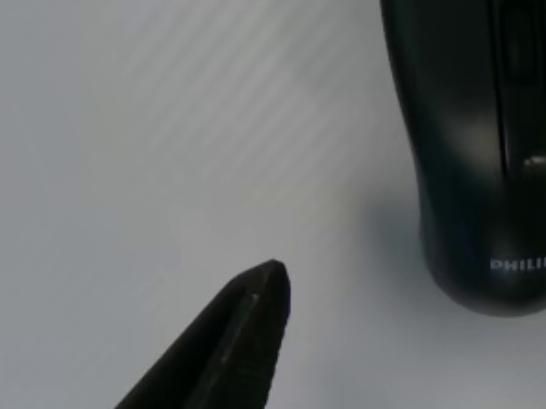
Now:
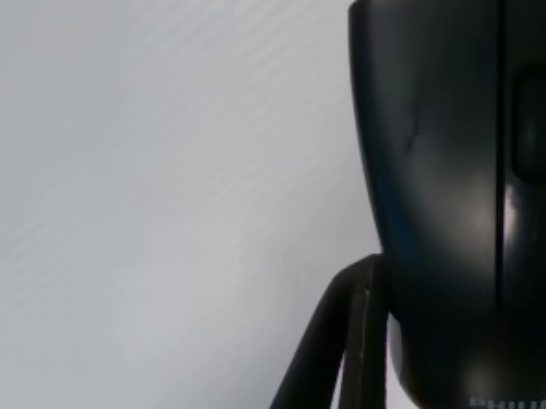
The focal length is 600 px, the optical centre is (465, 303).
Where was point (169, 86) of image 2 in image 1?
[171, 219]
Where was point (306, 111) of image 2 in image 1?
[334, 215]
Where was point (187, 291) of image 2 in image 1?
out of view
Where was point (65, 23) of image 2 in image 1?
[39, 175]
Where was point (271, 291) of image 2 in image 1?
out of view
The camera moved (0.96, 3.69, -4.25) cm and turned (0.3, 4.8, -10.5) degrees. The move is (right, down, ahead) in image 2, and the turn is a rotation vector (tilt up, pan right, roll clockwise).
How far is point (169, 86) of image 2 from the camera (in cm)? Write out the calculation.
Match in image 1: (171, 219)
Lens distortion: small
With the camera's turn undone = (171, 219) rotated by (-0.3, -4.8, 10.5) degrees = (128, 159)
Shift in y = 159 - 86 = 73 px
Pixels from centre = 159 - 303 = -144 px
Depth = (focal length · move down - pixels from centre · move ahead) / shift = (600 · 3.69 - (-144) · (-4.25)) / 73 = (2214 - 612) / 73 = 1602 / 73 = 21.9 cm
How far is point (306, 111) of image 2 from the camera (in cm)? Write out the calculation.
Match in image 1: (334, 215)
Lens distortion: small
With the camera's turn undone = (334, 215) rotated by (-0.3, -4.8, 10.5) degrees = (299, 189)
Shift in y = 189 - 111 = 78 px
Pixels from centre = 189 - 303 = -114 px
Depth = (focal length · move down - pixels from centre · move ahead) / shift = (600 · 3.69 - (-114) · (-4.25)) / 78 = (2214 - 484.5) / 78 = 1729.5 / 78 = 22.2 cm
